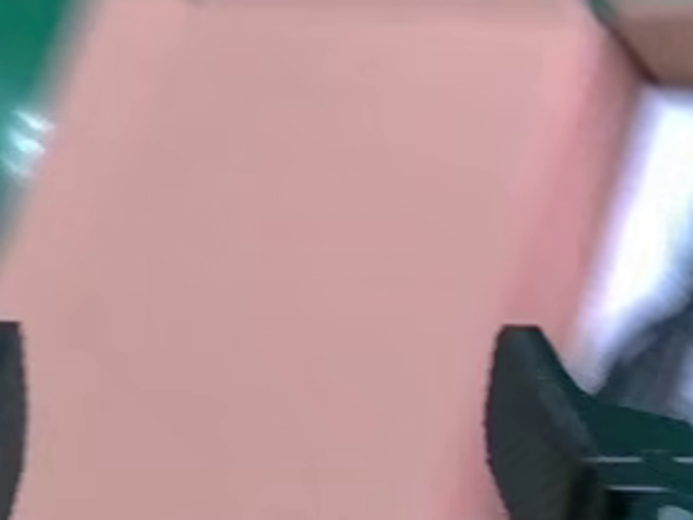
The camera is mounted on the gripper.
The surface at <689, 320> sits 34.8 centimeters from the camera.
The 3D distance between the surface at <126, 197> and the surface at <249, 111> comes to 5.8 centimeters.
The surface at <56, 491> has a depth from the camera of 39.0 centimeters.
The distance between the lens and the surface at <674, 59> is 35.8 centimeters.
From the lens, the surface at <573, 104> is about 34.3 centimeters away.
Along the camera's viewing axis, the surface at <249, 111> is 39.0 centimeters out.
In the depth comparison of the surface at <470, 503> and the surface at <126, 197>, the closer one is the surface at <470, 503>.
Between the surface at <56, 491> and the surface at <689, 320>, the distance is 22.4 centimeters.
